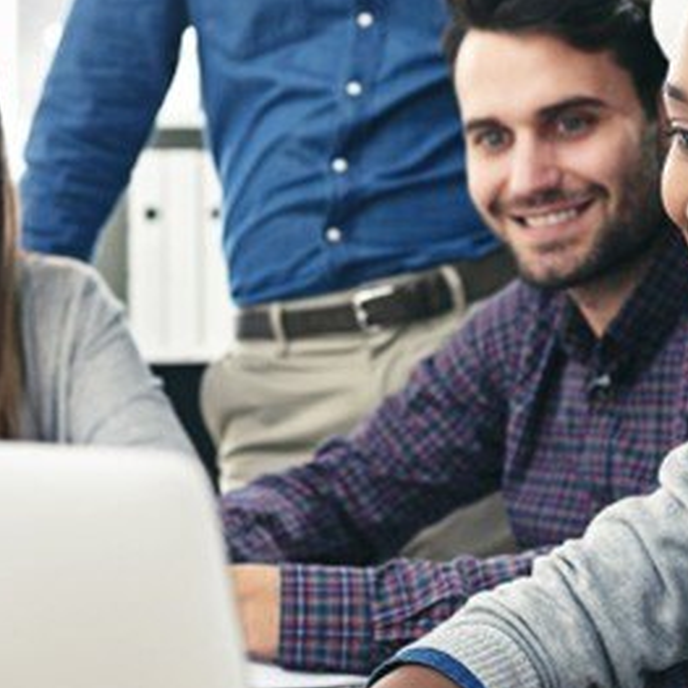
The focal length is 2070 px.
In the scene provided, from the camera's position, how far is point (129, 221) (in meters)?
3.56

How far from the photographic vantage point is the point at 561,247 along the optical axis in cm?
194

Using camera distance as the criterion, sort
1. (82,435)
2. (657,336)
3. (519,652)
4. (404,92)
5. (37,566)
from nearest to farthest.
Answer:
1. (37,566)
2. (519,652)
3. (657,336)
4. (82,435)
5. (404,92)

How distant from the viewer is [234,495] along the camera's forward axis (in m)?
2.01

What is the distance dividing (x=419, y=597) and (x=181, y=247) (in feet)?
6.69

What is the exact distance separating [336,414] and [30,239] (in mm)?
489

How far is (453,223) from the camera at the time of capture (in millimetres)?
2666

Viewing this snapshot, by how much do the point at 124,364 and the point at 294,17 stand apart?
0.69 m

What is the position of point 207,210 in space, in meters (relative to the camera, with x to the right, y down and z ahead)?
(-0.24, -0.23, 3.58)

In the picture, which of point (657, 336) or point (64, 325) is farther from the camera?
point (64, 325)

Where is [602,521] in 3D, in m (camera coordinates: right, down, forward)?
(0.16, 0.11, 1.29)

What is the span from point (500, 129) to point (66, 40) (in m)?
0.93

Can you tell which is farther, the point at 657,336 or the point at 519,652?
the point at 657,336

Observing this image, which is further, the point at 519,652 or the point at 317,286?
the point at 317,286

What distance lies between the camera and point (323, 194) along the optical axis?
2.68 metres

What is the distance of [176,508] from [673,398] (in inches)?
49.0

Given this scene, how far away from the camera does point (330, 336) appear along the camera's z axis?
8.67 feet

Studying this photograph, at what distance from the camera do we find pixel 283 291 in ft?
8.92

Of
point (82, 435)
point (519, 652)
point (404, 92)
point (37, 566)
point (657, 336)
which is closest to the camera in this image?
point (37, 566)

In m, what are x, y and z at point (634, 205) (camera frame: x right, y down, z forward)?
(0.27, -0.13, 1.96)

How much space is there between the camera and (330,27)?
2737 mm

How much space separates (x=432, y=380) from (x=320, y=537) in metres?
0.19

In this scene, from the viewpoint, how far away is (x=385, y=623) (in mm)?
1582
